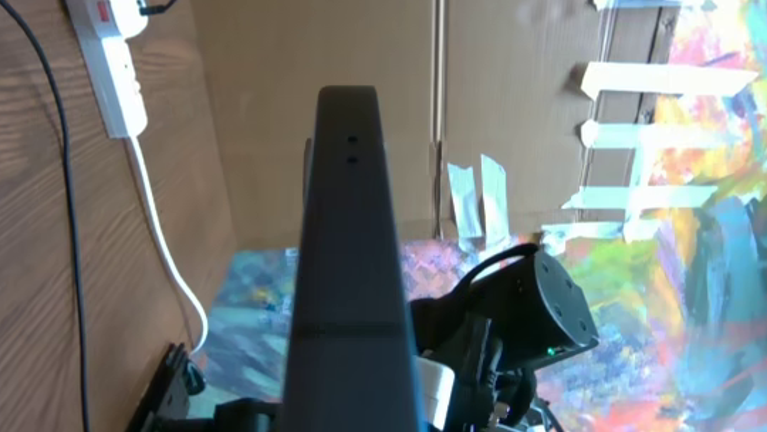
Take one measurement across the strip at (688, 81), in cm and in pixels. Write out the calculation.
Physical size ≈ 33.3 cm
Endpoints: (583, 81), (752, 81)
Apparent size = 752 - 583 = 169 px
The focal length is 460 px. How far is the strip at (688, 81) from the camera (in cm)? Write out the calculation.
Depth = focal length × physical size / apparent size = 460 × 33.3 / 169 = 90.6 cm
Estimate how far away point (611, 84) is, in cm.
87.5
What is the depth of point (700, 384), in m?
1.239
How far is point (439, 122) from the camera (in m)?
0.902
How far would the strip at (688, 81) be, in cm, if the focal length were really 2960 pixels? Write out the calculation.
Depth = focal length × physical size / apparent size = 2960 × 33.3 / 169 = 583.2 cm
